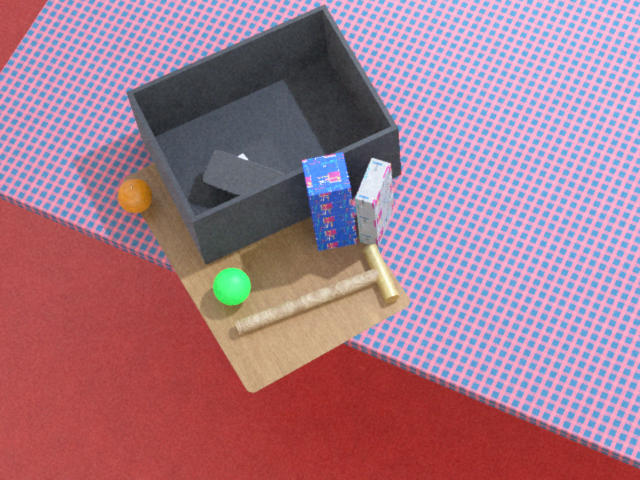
Tell me: the phone at 236,174 or the spot at 290,429, which is nearer the camera? Format: JSON
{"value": "phone at 236,174"}

Tell me: the spot at 632,16 or the spot at 328,357, which is nearer the camera? Format: JSON
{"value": "spot at 632,16"}

At what distance from the camera does the box at 330,201 appear in centimetres? No need to be exact. Format: JSON
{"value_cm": 292}

Can you tell how far the hammer at 328,293 is from the camera in centimetres? No need to be exact. Format: JSON
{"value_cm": 301}

What's the distance between the box at 330,201 and the phone at 236,174 in centimetres? No need to be exact. Format: JSON
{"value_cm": 25}

How long would a straight line from the spot at 247,178 to the hammer at 328,293 be in centimetres? No need to be exact. Format: JSON
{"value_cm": 27}

